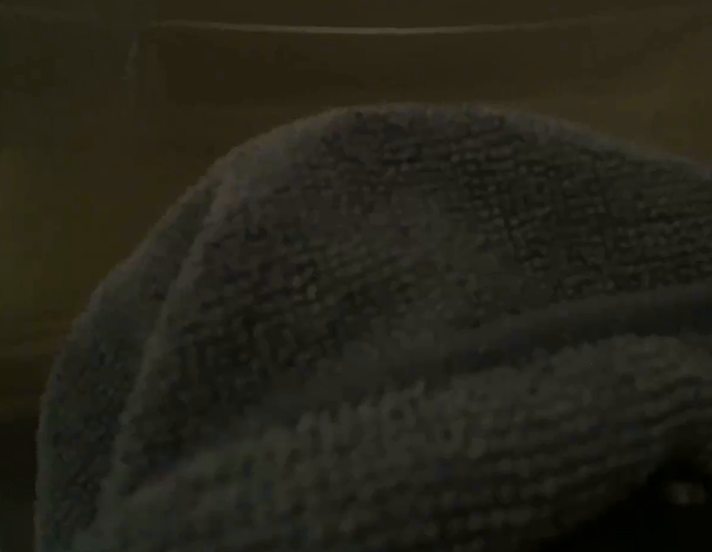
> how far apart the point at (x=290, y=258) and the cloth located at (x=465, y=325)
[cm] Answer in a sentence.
Measured point to point, the point at (x=290, y=258) and the cloth located at (x=465, y=325) are 2.2 centimeters apart.
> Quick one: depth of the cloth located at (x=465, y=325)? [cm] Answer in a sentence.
The cloth located at (x=465, y=325) appears at a camera distance of 6.9 centimeters.
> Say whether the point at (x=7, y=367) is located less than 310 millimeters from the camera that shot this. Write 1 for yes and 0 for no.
1
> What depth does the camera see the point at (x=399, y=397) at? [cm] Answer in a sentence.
The distance from the camera to the point at (x=399, y=397) is 6.4 centimeters.
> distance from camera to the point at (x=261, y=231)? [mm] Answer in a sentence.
The distance between the lens and the point at (x=261, y=231) is 71 millimeters.
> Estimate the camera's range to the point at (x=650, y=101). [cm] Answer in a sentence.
In this image, the depth of the point at (x=650, y=101) is roughly 11.5 centimeters.
